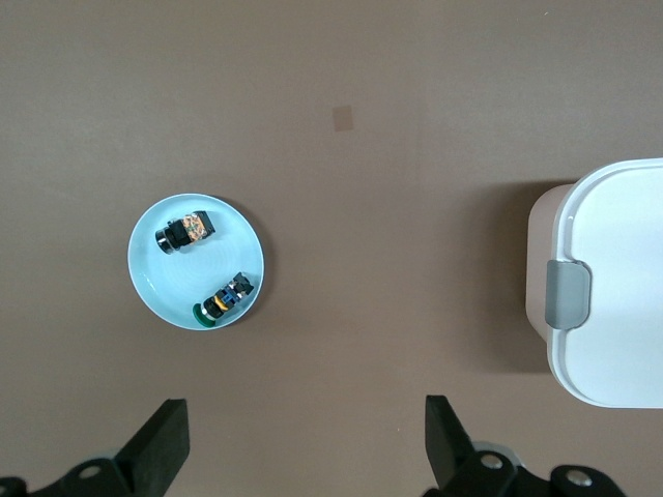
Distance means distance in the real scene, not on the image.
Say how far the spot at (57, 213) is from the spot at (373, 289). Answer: 0.449 m
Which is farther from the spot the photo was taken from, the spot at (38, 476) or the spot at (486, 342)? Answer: the spot at (38, 476)
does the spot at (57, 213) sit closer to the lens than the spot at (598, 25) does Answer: no
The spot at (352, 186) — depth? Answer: 0.517 m
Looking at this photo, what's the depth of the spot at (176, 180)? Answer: 0.532 m
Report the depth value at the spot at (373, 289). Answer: 0.538 m
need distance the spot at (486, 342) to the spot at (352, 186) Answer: 0.275 m
